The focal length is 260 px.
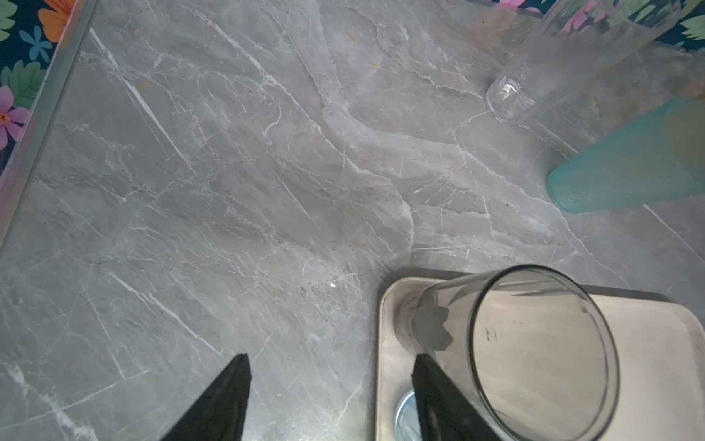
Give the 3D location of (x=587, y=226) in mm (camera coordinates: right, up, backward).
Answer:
(292, -7, -345)

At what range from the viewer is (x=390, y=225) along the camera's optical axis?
0.957ft

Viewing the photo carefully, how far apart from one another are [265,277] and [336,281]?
0.233 feet

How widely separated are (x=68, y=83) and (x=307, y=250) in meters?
0.304

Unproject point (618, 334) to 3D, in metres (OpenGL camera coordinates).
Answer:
(0.298, -0.120, -0.313)

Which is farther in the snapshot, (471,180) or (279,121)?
(471,180)

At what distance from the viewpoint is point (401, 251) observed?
0.287 metres

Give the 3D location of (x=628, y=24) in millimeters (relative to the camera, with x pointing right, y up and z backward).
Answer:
(217, 145, -223)

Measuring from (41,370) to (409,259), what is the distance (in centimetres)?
34.4

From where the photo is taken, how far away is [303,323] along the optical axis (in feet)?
0.821

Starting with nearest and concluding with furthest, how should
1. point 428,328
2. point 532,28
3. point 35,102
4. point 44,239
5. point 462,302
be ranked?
point 462,302
point 428,328
point 44,239
point 35,102
point 532,28

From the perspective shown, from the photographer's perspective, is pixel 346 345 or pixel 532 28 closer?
pixel 346 345

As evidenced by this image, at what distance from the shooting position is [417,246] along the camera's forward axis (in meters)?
0.293

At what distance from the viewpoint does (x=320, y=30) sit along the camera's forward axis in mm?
334

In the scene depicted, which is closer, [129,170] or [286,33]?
[129,170]

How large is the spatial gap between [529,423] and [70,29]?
54.4 cm

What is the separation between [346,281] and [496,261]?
175 mm

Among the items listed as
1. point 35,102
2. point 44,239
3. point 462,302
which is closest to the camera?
point 462,302

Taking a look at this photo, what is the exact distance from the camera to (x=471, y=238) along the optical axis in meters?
0.309

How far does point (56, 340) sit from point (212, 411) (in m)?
0.265

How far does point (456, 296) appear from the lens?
160mm

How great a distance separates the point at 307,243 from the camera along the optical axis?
26.9 cm

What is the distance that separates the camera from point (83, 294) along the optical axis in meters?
0.217
